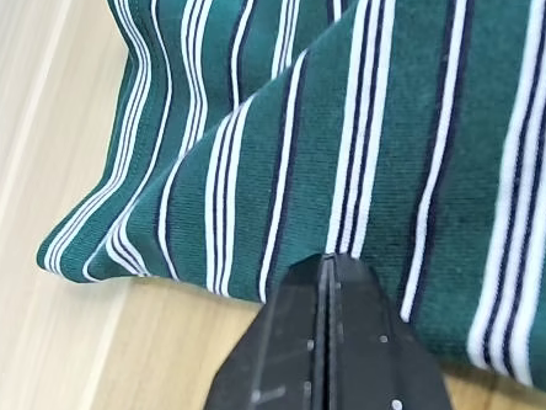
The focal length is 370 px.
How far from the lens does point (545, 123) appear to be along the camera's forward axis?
66 millimetres

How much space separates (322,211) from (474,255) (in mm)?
39

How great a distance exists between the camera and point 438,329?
0.076 meters

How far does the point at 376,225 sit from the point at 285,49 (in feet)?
0.229

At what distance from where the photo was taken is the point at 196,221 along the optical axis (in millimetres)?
120

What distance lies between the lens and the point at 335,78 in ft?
0.313

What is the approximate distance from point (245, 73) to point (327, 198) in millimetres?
63

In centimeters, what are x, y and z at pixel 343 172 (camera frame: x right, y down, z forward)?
(1.8, -0.8, 9.4)

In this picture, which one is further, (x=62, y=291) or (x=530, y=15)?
(x=62, y=291)

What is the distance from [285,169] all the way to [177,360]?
8.1cm

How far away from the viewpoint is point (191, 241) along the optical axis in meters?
0.122

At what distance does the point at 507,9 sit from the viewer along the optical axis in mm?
71

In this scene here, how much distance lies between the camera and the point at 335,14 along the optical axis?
0.112 metres

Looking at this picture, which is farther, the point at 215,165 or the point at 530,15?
the point at 215,165

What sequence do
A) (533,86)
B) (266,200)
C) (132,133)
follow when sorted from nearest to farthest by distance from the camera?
(533,86), (266,200), (132,133)

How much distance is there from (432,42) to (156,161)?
0.402 ft

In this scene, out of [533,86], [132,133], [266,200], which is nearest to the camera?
[533,86]

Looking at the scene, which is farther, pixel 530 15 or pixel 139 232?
pixel 139 232

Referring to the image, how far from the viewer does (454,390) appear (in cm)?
7.5

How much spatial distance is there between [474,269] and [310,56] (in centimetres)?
6.7

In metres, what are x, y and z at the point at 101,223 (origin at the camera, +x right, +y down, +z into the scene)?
(-0.074, 0.008, 0.174)

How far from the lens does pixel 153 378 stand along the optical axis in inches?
5.58

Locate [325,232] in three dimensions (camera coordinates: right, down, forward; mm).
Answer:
(14, 7, 97)
